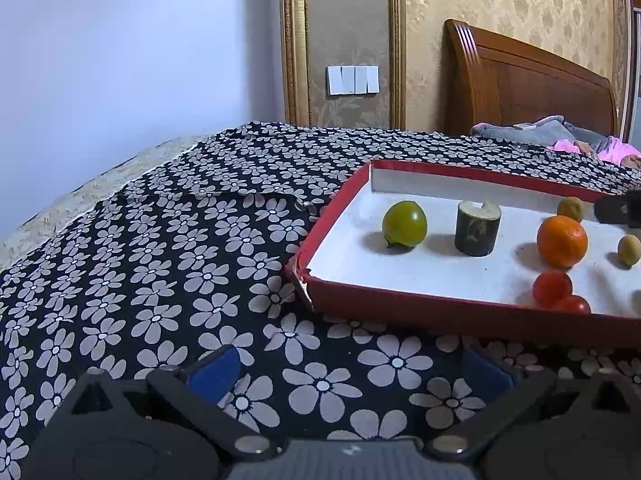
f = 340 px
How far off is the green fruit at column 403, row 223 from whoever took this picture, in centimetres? The depth is 24.3 centimetres.
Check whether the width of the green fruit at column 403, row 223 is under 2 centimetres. No.
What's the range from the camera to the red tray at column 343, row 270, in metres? That's 0.235 metres.
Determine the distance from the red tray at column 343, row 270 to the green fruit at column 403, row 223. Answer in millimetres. About 56 millimetres.
